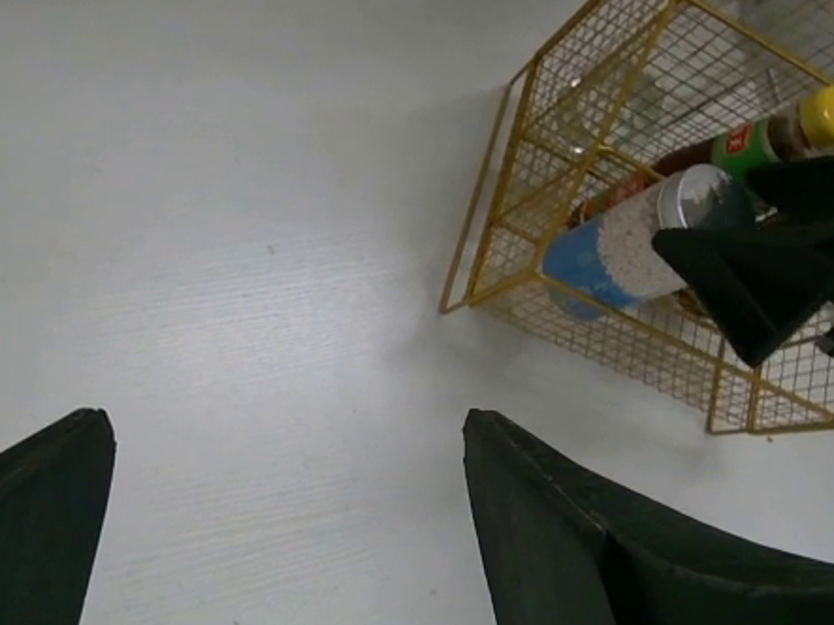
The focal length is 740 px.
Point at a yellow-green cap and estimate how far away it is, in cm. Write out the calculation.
Location: (831, 113)
Endpoints: (831, 87), (831, 147)
Size in pixels = 147 - 87 = 60 px
True size ≈ 3.1 cm
Depth = focal length * true size / size in pixels = 740 * 3.1 / 60 = 38.2 cm
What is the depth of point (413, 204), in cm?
54.4
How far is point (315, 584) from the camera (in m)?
0.465
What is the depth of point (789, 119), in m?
0.381
